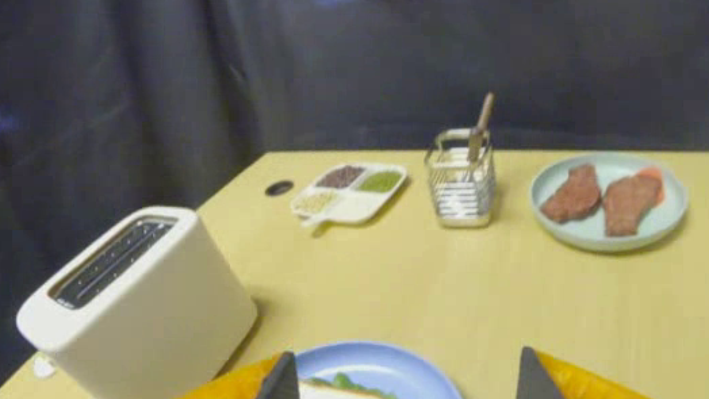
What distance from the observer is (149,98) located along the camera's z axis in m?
0.884

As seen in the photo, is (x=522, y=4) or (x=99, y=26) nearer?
(x=522, y=4)

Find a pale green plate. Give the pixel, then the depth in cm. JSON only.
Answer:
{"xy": [610, 204], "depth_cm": 47.4}

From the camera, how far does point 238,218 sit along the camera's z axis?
0.704 metres

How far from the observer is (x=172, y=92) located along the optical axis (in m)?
0.909

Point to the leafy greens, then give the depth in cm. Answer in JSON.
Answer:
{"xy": [348, 387], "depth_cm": 34.9}

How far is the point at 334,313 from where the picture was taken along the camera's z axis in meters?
0.459

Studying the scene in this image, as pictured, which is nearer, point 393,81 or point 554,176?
point 554,176

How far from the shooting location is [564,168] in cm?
57.1

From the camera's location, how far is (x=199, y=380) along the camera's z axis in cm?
38.5

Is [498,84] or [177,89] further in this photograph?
[177,89]

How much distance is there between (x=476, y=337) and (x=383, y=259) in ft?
0.577

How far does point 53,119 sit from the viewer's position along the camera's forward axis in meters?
0.719

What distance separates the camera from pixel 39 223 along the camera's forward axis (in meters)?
0.712

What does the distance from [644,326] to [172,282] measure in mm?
431

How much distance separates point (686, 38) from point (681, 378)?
0.569m

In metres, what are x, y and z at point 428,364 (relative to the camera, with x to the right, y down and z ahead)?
(0.058, 0.158, 0.341)

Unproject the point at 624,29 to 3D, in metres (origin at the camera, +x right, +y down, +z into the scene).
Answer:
(0.410, -0.308, 0.548)

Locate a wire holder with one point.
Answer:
(460, 183)

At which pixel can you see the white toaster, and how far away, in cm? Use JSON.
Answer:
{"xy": [138, 311], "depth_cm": 33.2}

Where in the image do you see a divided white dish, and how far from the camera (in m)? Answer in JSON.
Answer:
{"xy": [348, 192], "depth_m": 0.666}

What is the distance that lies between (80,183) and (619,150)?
1035mm
